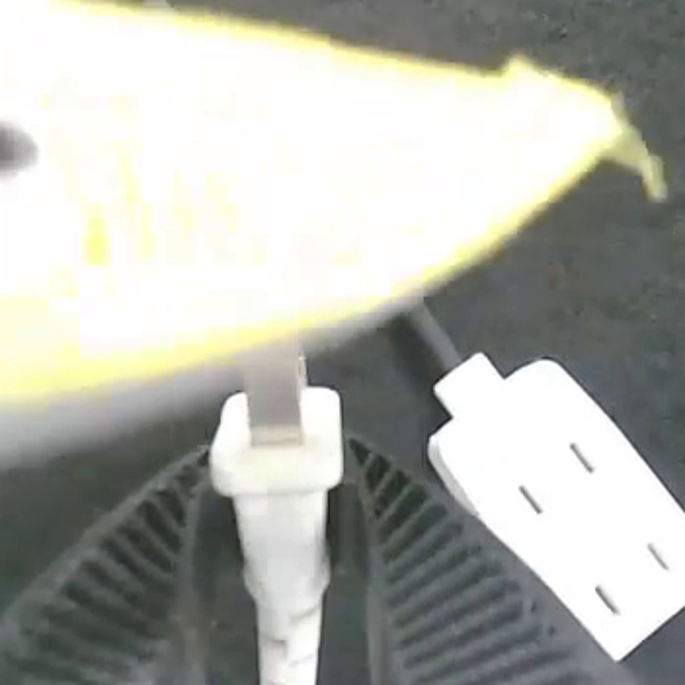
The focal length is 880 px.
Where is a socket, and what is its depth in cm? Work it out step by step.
Pixel: (576, 520)
Opposite edges: (453, 374), (678, 612)
Span in the image = sqrt((678 - 453)^2 + (612 - 374)^2) = 328 px
Actual span ≈ 5.6 cm
Depth = focal length * actual span / span in the image = 880 * 5.6 / 328 = 15.0 cm
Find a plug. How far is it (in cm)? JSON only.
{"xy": [287, 574], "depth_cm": 11.8}
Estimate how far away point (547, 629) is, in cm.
9.0
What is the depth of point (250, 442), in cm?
11.1
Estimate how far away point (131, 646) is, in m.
0.088
